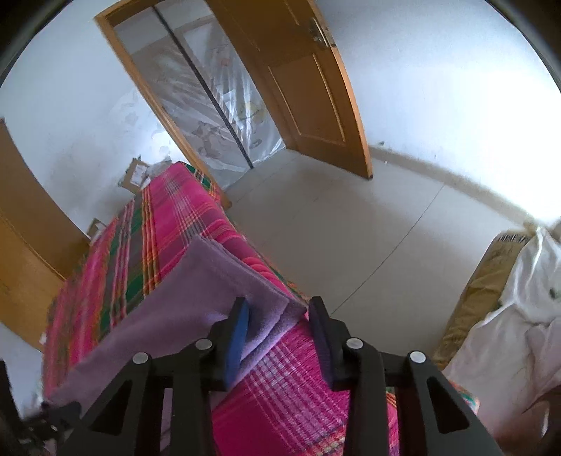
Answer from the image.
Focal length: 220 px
From where this photo was taken, how far away is the spot at (268, 155) (inches)?
=> Roughly 78.0 inches.
What's the camera depth reading for the spot at (141, 291) (inches)?
=> Roughly 8.2 inches.
What's the depth to the spot at (355, 147) (inches)?
=> Roughly 44.9 inches.
how far between the spot at (268, 155) and the spot at (355, 147)
[inches]
=> Roughly 41.5 inches.
Please identify which of the spot at (369, 361) and the spot at (298, 180) is nearest the camera.
=> The spot at (369, 361).
